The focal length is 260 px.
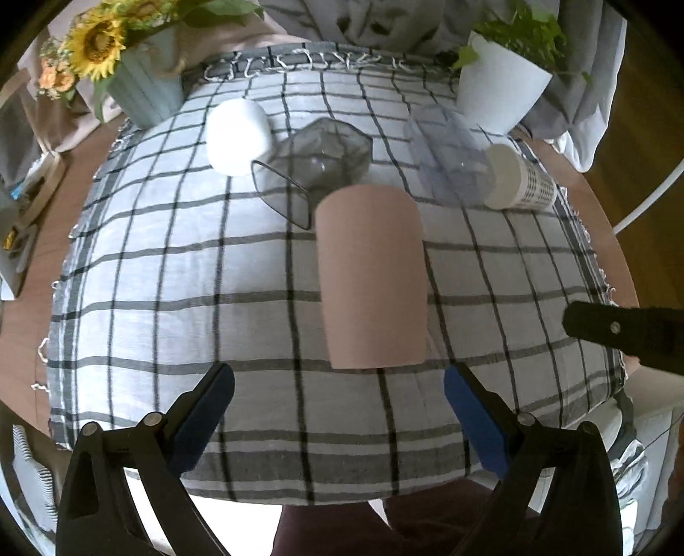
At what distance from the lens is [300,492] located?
14.4 centimetres

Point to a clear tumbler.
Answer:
[444,158]

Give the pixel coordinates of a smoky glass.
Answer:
(316, 164)

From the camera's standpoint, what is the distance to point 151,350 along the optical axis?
171 mm

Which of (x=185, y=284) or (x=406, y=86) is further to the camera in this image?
(x=406, y=86)

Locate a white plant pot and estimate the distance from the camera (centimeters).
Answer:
(500,92), 24.1 centimeters

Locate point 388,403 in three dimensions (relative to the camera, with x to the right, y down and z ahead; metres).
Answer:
(0.035, 0.079, 0.171)

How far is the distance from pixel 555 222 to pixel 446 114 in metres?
0.200

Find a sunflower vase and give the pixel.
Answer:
(141, 89)

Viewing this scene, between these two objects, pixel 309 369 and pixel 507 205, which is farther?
pixel 507 205

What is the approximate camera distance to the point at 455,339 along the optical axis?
19.1cm

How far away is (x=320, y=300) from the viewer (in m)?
0.197

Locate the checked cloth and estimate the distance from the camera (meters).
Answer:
(170, 265), 0.199 meters

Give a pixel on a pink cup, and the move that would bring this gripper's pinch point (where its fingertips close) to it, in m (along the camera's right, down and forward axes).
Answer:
(372, 278), offset (0.018, -0.041, 0.013)

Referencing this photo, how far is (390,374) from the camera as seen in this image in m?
0.179

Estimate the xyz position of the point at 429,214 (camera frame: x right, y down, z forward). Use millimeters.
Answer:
(86, -72, 234)

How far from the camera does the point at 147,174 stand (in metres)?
0.238

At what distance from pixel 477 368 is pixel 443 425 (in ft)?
0.175

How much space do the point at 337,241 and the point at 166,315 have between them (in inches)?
6.00

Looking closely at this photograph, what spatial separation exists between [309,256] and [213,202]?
115 millimetres

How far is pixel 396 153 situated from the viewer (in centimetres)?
26.4

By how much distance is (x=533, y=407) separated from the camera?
6.69 inches
